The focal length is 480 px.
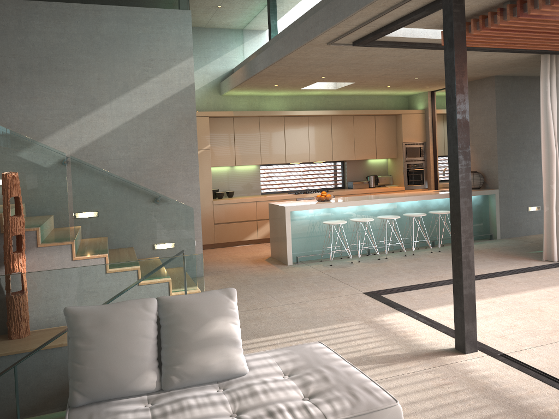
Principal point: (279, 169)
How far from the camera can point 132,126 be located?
6.57 m

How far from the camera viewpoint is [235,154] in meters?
9.41

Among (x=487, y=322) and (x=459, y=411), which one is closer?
(x=459, y=411)

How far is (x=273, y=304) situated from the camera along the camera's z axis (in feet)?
17.8

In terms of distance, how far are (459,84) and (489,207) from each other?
18.8 ft

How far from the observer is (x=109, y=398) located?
2536 millimetres

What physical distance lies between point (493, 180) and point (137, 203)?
6505mm

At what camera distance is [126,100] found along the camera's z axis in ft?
21.5

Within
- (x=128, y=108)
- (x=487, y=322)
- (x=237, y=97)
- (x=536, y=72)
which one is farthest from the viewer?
(x=237, y=97)

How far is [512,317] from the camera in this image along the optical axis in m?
4.71

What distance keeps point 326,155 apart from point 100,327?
7824mm

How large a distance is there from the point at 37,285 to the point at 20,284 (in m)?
0.10

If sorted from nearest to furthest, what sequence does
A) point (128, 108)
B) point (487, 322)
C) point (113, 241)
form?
1. point (487, 322)
2. point (113, 241)
3. point (128, 108)

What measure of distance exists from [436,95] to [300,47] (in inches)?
259

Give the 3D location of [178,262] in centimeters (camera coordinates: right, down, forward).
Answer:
(-71, 65, 338)

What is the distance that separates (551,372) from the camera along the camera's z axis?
3515mm

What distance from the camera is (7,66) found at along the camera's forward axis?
19.9ft

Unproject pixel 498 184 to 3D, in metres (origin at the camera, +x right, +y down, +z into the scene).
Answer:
(3.96, 0.28, 8.71)

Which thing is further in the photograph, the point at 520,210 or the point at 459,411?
the point at 520,210

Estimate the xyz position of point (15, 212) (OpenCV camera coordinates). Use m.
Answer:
(-2.70, 0.44, 4.92)

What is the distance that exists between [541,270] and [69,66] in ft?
22.3

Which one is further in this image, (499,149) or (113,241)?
(499,149)

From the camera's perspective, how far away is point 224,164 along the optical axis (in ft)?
30.6
